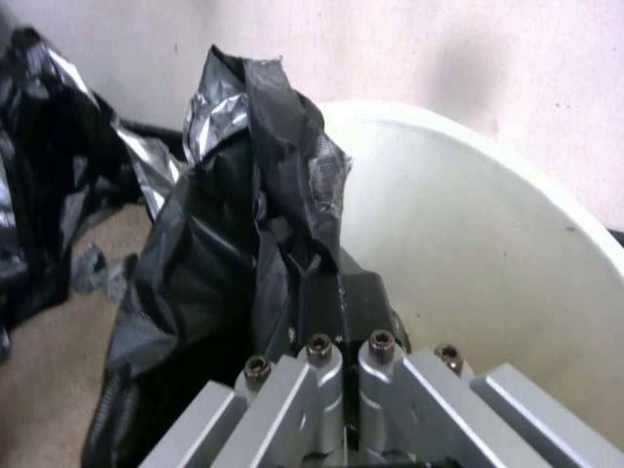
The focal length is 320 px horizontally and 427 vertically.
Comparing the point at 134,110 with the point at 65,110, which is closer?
the point at 65,110

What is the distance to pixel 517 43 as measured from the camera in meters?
0.383

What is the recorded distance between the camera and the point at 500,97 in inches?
16.80

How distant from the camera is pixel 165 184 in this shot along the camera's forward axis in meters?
0.455

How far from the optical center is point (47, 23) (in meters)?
0.493

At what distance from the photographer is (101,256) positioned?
0.489 meters

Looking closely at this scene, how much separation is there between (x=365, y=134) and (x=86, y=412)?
41.4 cm

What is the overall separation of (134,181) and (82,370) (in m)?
0.223

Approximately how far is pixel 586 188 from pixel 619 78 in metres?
0.139

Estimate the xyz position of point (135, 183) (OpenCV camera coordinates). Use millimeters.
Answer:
(-287, -65, 516)

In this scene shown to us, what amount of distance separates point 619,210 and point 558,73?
0.232 metres

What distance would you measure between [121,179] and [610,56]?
0.680 metres

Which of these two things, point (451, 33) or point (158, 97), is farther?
point (158, 97)

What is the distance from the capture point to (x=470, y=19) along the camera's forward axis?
378mm

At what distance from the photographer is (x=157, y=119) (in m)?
0.568

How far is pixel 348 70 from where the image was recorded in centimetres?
44.8

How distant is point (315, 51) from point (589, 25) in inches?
12.81

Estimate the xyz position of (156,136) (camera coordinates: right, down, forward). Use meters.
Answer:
(-0.286, -0.139, 0.583)

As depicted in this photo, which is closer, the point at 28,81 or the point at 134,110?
the point at 28,81

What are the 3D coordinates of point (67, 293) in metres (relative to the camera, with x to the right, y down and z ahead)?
(-0.355, 0.062, 0.458)

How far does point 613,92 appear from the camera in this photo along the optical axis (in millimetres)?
394
